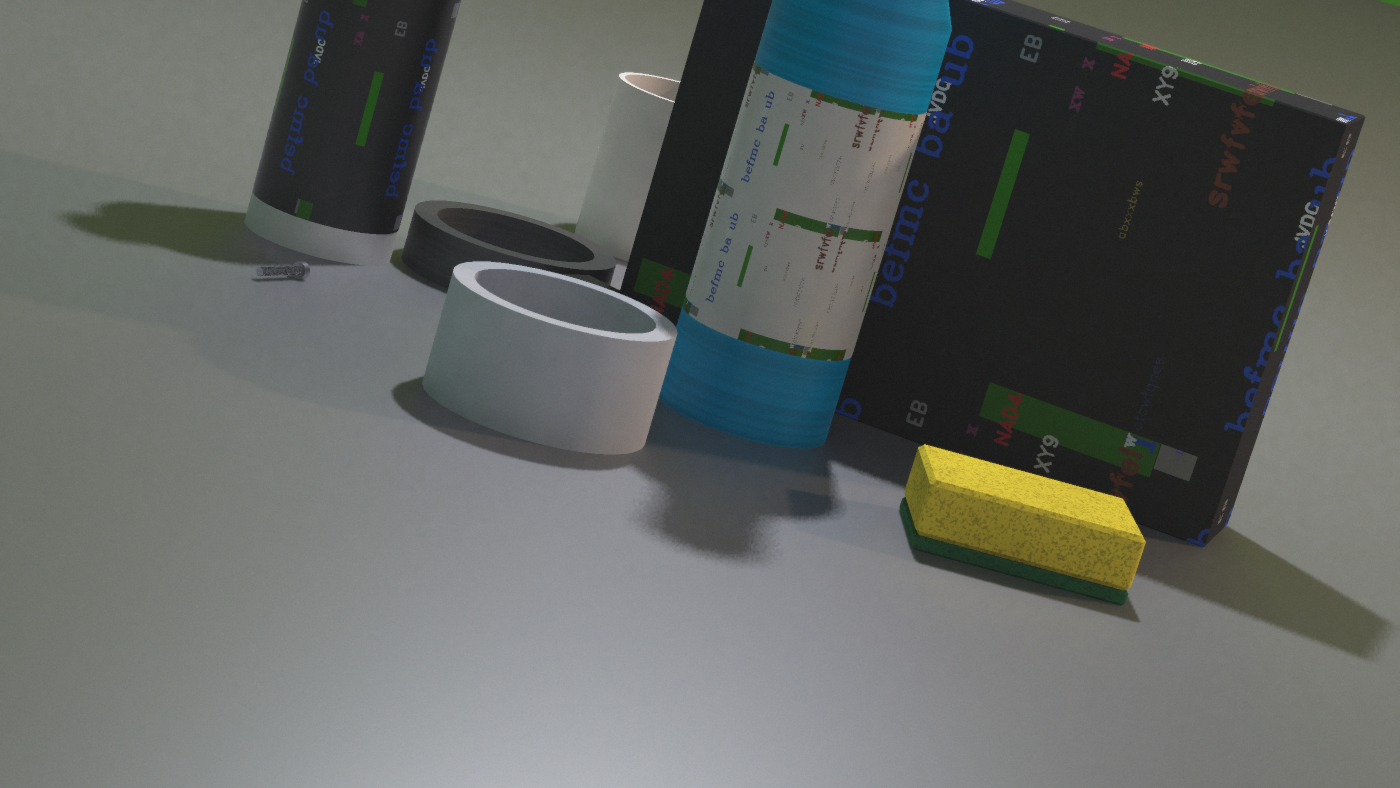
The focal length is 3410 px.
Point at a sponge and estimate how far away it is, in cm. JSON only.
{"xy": [1021, 525], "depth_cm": 134.6}
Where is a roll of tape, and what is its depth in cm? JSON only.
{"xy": [549, 358], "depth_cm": 133.2}
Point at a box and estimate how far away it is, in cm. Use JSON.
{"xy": [1057, 252], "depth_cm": 149.1}
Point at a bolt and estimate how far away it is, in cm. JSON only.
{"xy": [293, 270], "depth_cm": 148.2}
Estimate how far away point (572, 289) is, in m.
1.41
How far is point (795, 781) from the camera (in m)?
1.05
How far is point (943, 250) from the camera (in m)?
1.51
